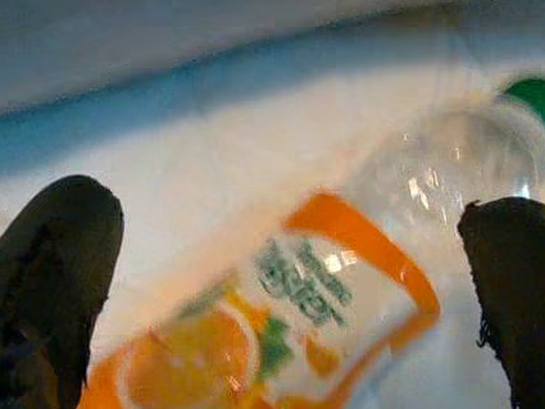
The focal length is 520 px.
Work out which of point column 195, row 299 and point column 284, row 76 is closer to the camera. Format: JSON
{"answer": "point column 195, row 299"}
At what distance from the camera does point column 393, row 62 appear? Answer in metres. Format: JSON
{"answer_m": 0.212}
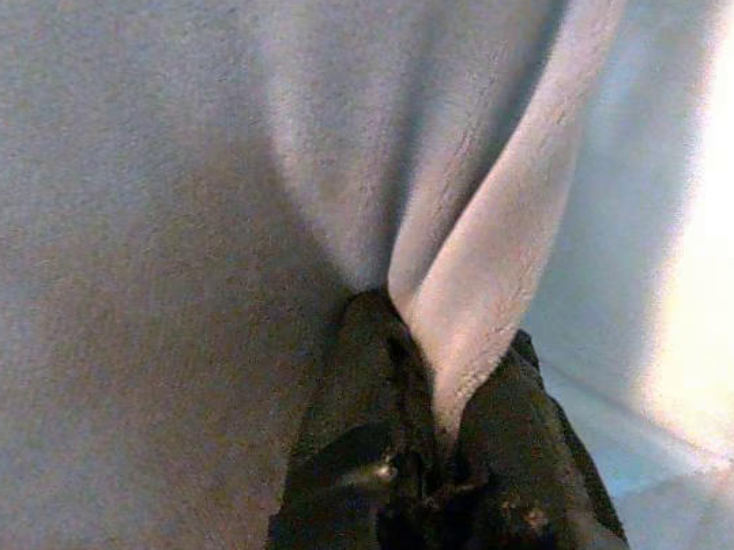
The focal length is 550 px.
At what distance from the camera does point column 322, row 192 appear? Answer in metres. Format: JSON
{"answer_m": 0.079}
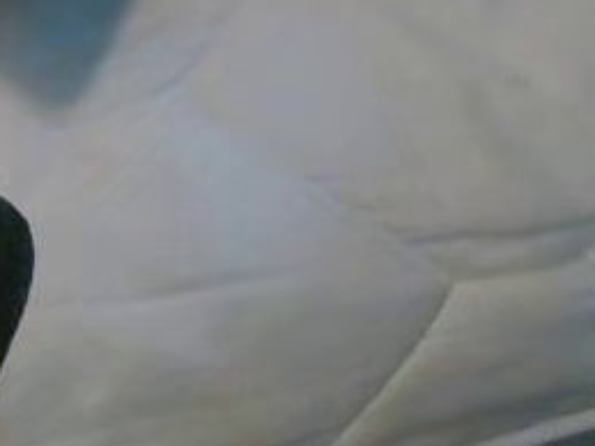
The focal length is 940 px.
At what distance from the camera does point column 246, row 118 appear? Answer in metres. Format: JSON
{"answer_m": 0.251}
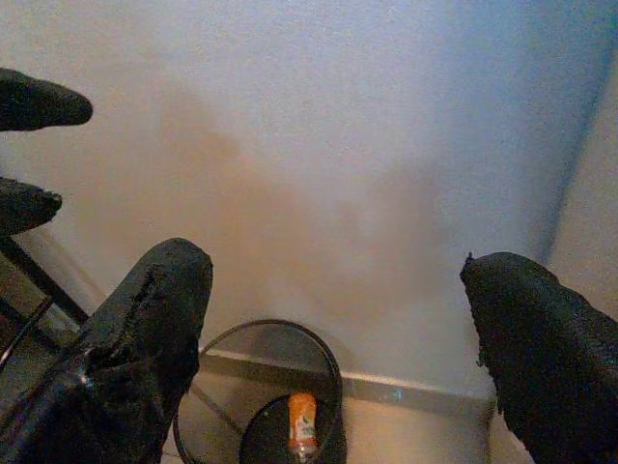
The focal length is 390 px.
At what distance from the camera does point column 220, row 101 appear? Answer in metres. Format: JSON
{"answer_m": 0.406}
